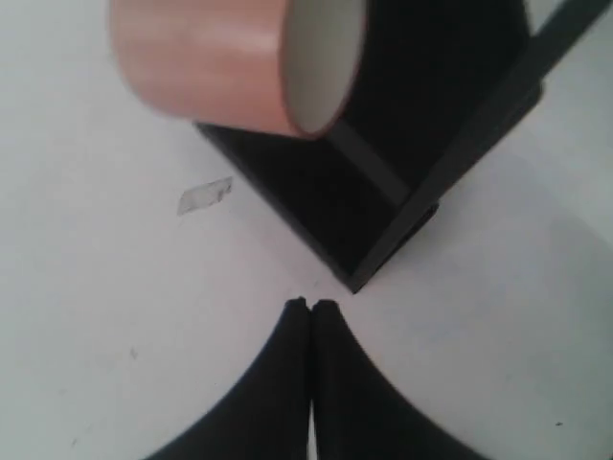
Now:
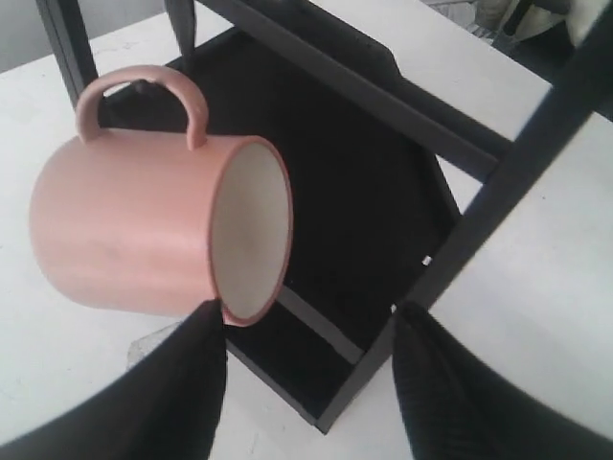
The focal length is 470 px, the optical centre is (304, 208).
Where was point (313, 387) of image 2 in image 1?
[348, 250]
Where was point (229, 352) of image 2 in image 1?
[270, 210]
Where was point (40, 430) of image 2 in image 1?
on the gripper
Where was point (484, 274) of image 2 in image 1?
[537, 170]
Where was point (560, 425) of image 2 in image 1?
on the gripper
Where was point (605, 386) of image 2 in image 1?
out of view
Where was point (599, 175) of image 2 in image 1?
out of view
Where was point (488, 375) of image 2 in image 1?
on the gripper
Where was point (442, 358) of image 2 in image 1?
on the gripper
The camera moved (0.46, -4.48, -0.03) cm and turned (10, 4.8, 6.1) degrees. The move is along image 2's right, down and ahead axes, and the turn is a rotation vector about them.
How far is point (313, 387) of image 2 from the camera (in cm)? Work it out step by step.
In image 1: (348, 250)
Lens distortion: small
Without the rotation = (348, 250) rotated by (-10, -4.8, -6.1) degrees = (318, 331)
Parallax in y = 331 − 387 = -56 px
Pixels from centre = 331 − 208 = 123 px
Depth = (focal length × move down − pixels from centre × move ahead) ÷ parallax = (470 × (-4.48) − 123 × (-0.03)) ÷ (-56) = (-2105.6 − (-3.69)) ÷ (-56) = -2101.91 ÷ (-56) = 37.5 cm
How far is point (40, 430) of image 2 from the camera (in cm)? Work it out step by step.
In image 1: it moves with the camera, so can't triangulate
Depth ≈ 6.5 cm
